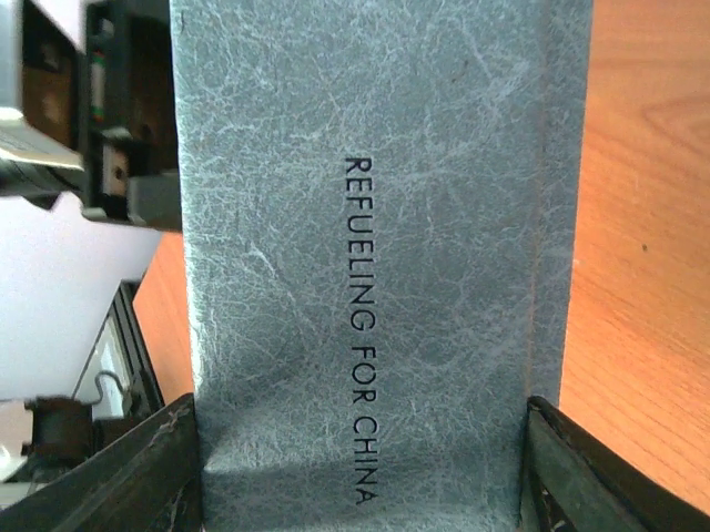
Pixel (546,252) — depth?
8.8 cm, roughly.

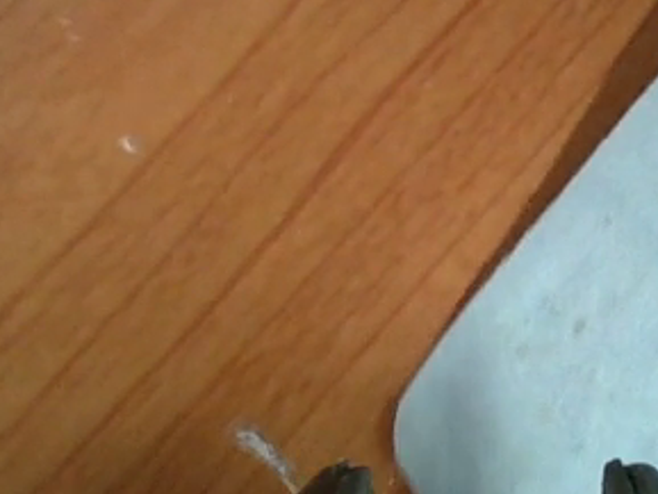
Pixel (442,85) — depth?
11.9 cm, roughly.

